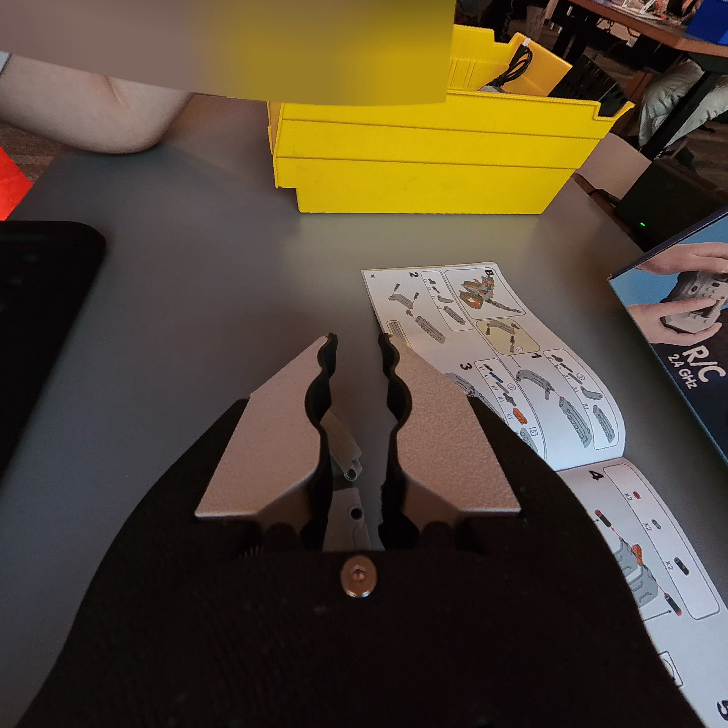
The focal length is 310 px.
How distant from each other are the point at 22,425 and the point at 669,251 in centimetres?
40.2

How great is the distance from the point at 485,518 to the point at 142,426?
0.18 meters

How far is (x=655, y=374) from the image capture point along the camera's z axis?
0.23 metres

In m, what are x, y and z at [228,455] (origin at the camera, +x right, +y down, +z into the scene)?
(-0.034, 0.023, 0.076)

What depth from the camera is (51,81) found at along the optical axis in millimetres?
227

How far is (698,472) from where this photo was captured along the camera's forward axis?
0.19m

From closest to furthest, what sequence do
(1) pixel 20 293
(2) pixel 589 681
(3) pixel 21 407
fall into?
(2) pixel 589 681 < (3) pixel 21 407 < (1) pixel 20 293

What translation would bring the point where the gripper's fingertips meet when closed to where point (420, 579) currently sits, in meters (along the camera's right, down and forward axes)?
(0.011, 0.048, -0.104)

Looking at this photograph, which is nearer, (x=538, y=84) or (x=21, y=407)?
(x=21, y=407)

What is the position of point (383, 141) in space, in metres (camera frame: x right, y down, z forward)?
(0.015, -0.175, 0.241)

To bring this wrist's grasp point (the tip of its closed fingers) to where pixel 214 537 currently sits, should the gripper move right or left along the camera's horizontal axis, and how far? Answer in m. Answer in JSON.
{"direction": "left", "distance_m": 0.027}

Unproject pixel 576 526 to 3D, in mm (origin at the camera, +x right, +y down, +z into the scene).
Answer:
(42, 32, 61)

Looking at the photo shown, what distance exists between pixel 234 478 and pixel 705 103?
282.0cm

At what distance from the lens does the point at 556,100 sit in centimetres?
23.4

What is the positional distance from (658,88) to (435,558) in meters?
3.02

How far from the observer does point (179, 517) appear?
0.206ft

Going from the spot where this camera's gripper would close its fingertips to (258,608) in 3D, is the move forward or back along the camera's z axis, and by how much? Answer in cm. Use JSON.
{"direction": "back", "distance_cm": 10.6}

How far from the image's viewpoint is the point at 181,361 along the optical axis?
18.9 cm

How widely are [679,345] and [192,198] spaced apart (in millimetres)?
394

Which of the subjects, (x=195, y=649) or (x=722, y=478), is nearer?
(x=195, y=649)

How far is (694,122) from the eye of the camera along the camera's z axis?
1.70 metres

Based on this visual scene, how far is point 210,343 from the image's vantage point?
7.80 inches

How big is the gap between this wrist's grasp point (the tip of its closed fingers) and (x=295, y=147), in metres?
0.18

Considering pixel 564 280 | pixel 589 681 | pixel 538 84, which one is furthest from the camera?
pixel 538 84

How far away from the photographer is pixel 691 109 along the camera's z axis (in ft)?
5.03

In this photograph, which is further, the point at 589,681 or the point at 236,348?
the point at 236,348

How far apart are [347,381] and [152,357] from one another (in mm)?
121
